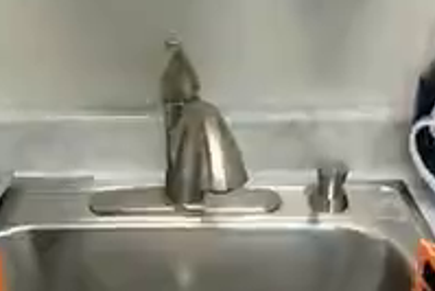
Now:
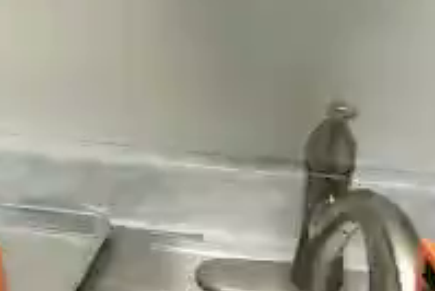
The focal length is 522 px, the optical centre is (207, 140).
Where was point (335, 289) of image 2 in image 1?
[199, 198]
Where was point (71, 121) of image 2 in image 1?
out of view
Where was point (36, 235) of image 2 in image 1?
out of view
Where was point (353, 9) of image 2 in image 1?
out of view
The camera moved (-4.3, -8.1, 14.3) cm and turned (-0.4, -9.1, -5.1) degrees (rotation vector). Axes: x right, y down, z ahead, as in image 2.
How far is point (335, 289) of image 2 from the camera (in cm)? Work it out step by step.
In image 1: (199, 198)
Lens distortion: small
Without the rotation = (199, 198) rotated by (0.4, 9.1, 5.1) degrees = (277, 198)
Disparity in y = 198 - 289 = -91 px
Pixels from centre = 198 - 140 = 58 px
Depth = (focal length * move down - pixels from centre * move ahead) / disparity = (522 * (-8.1) - 58 * 14.3) / (-91) = (-4228.2 - 829.4) / (-91) = -5057.6 / (-91) = 55.6 cm
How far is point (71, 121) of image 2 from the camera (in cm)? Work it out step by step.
In image 1: out of view, so can't triangulate
Depth ≈ 66.0 cm
